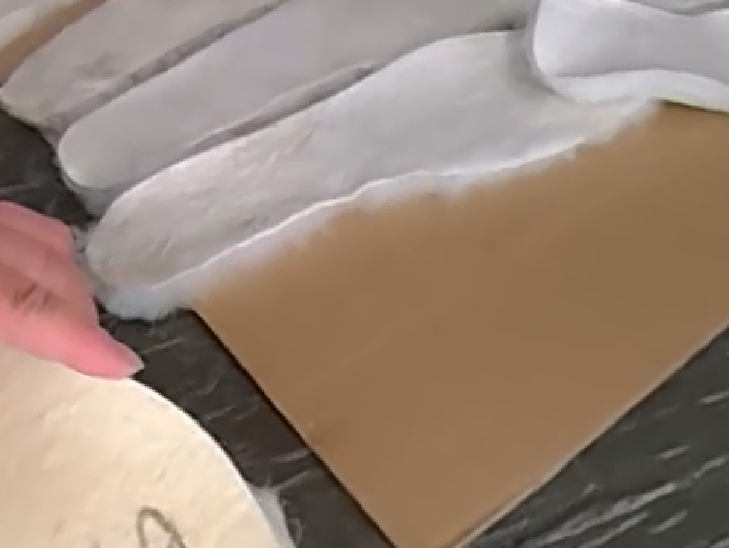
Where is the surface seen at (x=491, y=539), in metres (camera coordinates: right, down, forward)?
(0.048, 0.099, 0.360)

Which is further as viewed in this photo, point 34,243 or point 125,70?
point 125,70

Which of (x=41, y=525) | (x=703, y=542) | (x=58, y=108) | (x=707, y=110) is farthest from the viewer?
(x=58, y=108)

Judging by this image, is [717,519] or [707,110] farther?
[707,110]

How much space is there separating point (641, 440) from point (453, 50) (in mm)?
235

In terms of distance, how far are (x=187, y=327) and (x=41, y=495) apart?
13.7 cm

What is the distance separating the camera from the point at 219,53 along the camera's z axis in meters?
0.541

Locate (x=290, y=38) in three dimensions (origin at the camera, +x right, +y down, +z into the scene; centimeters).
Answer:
(-4.2, -13.4, 54.3)

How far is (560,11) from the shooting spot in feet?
1.559

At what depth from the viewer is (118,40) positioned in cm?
55.4

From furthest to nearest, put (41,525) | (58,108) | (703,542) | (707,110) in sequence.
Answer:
(58,108), (707,110), (703,542), (41,525)

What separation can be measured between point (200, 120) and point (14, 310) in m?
0.216

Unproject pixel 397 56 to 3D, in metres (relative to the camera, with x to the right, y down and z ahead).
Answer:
(0.018, -0.117, 0.507)

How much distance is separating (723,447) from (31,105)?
39.2 centimetres

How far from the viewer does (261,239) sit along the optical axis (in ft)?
1.453

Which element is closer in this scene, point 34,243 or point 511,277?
point 34,243

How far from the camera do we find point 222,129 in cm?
48.7

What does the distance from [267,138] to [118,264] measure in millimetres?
97

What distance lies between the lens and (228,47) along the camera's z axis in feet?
1.783

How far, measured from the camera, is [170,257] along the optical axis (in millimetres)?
438

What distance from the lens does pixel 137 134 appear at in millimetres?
495

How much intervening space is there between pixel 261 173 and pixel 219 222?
3.3 cm

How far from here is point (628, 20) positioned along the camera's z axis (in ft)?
1.596
